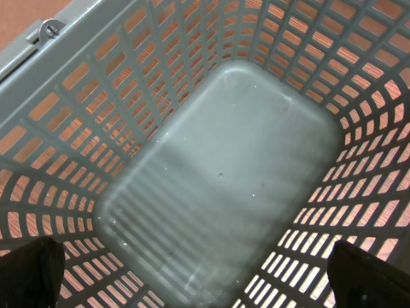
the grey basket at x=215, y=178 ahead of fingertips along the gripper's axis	29cm
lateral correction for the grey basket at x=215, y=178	right
